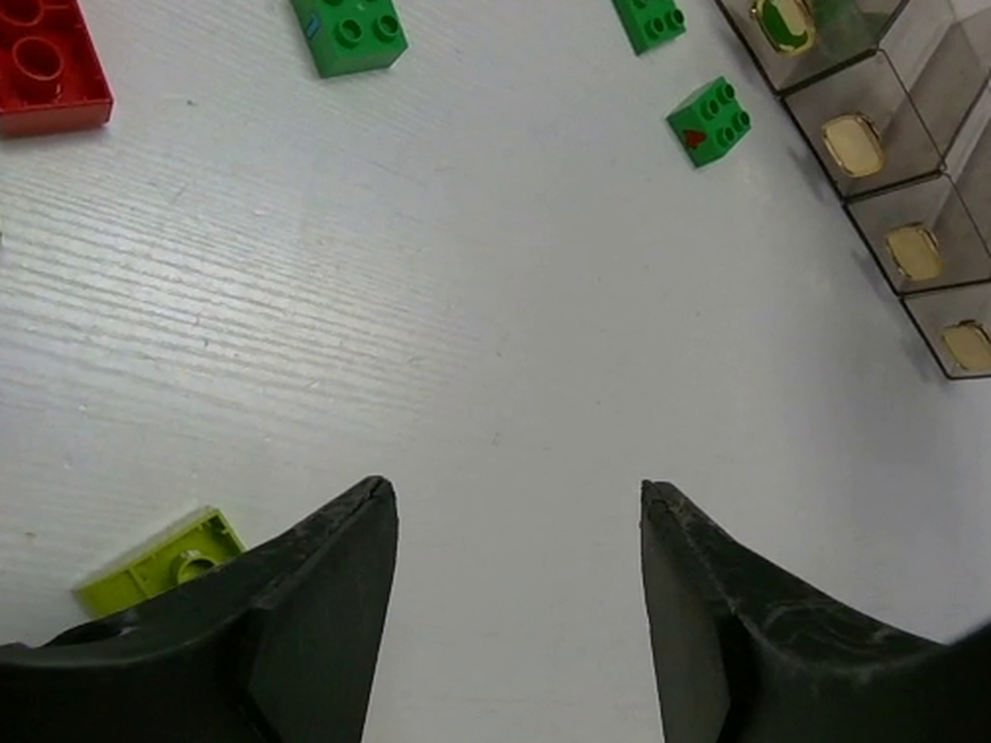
**Question:** When you look at this photo, can you tell me which of the two, the small green brick near (708, 122) or the green lego near (350, 24), is positioned farther away from the camera that took it?
1. the small green brick
2. the green lego
**Answer:** 1

**Question:** width of the small green brick near (708, 122)?
1. 2.9 inches
2. 0.7 inches
3. 1.4 inches
**Answer:** 3

